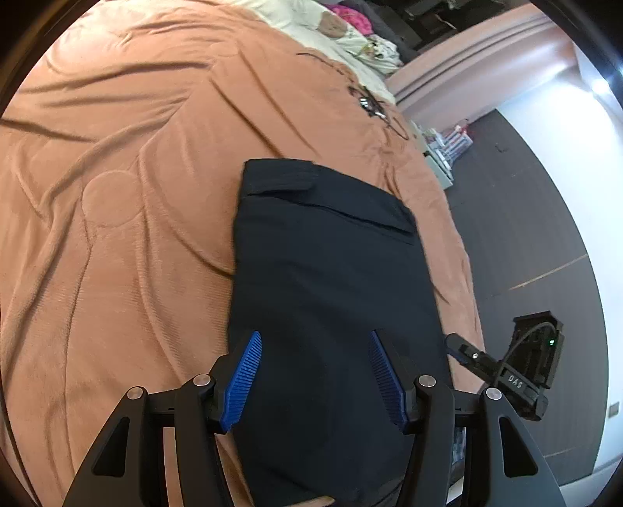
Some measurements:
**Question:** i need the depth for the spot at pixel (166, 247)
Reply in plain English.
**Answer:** From where the picture was taken, the spot at pixel (166, 247) is about 13.2 cm away.

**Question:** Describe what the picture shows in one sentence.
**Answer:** A wide-angle view shows a dark piece of clothing laid on a bed with a peach-orange cover, with two black gripper fingers with blue pads in front and a second robotic gripper at the right.

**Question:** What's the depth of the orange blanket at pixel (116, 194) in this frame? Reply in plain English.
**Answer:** The orange blanket at pixel (116, 194) lies at roughly 11.7 cm from the camera.

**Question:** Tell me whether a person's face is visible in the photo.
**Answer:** No, no face is visible.

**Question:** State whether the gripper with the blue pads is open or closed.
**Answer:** Open

